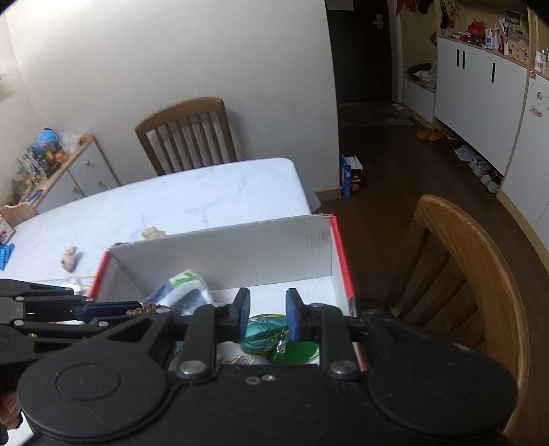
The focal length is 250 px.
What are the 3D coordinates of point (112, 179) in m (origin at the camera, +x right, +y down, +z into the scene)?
(-0.929, -0.322, 1.286)

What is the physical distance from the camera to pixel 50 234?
0.561 m

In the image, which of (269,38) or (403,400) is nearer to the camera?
(403,400)

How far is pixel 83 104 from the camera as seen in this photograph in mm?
966

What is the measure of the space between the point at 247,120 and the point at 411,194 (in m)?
1.132

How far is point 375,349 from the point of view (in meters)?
0.070

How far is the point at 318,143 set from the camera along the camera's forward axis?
1292 mm

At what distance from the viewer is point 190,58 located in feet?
3.006

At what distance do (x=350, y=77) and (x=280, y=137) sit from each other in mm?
1783

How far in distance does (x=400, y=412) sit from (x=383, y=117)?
2.791m

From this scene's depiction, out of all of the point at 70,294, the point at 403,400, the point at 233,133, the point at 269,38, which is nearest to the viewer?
the point at 403,400

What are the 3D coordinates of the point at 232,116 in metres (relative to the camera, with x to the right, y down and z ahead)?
(-0.180, -0.577, 1.156)

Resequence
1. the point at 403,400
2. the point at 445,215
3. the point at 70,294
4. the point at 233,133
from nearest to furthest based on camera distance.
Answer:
the point at 403,400 → the point at 70,294 → the point at 445,215 → the point at 233,133

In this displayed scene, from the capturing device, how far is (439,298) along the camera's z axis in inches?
15.47

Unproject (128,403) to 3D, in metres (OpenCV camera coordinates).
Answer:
(-0.029, 0.035, 0.039)

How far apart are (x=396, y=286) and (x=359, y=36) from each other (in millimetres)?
2694

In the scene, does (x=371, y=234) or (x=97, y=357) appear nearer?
(x=97, y=357)

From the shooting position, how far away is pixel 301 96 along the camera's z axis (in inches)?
43.17

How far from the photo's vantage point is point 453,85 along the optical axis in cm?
139.7

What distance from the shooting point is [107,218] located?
536 mm

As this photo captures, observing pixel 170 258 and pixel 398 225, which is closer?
pixel 170 258

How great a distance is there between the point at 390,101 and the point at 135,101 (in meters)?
2.718

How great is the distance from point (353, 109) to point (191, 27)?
6.867ft
